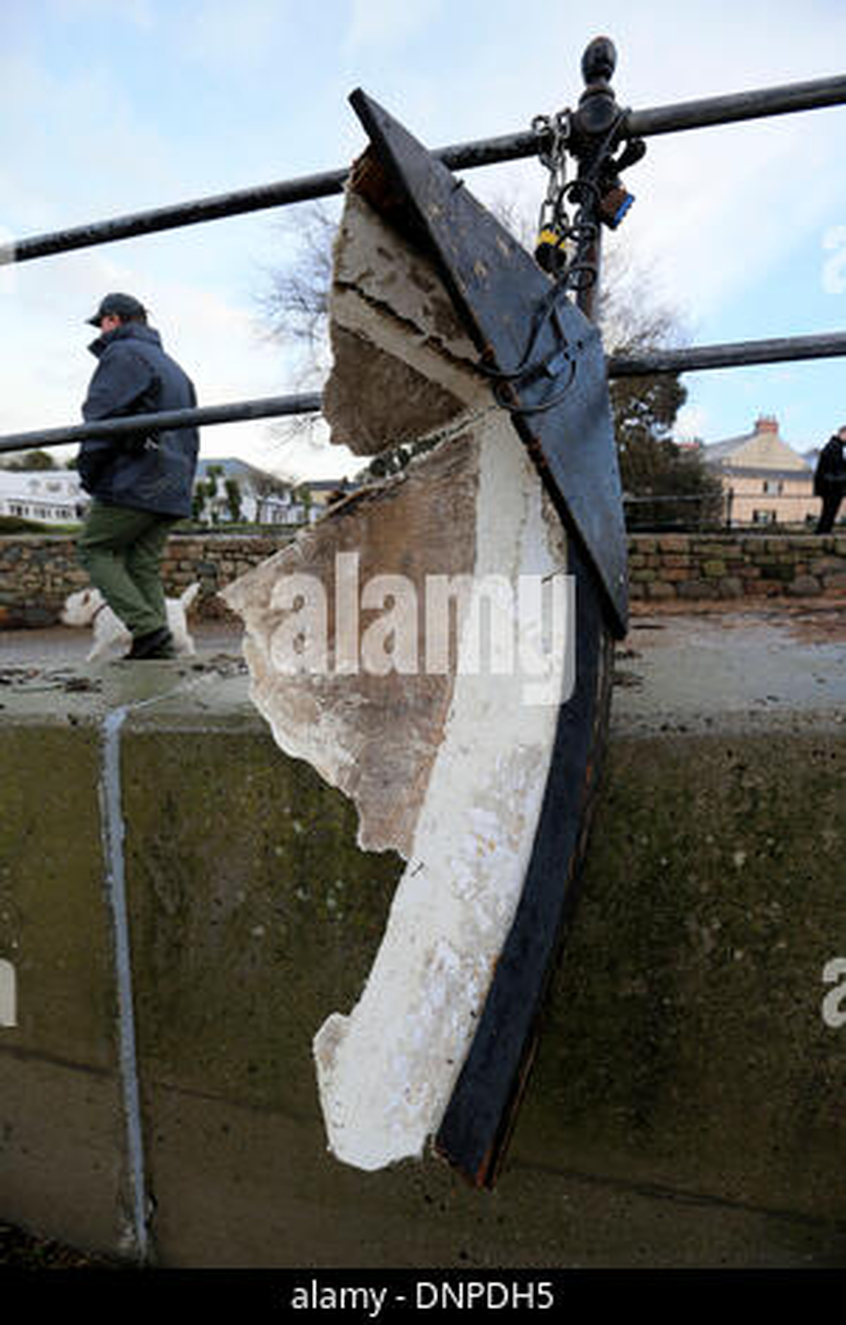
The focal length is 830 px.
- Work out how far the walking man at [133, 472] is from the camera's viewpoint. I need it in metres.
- 3.52 meters.
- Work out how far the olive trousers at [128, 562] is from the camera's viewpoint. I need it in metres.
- 4.00 meters.
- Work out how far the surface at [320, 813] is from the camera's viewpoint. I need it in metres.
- 1.65 meters.
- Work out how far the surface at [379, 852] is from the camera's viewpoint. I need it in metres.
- 1.61 meters.
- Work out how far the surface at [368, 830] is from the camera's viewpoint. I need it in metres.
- 1.59 meters.
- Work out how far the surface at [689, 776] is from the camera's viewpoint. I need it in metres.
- 1.55 meters.
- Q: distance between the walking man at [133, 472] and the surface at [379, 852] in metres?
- 2.52 meters.
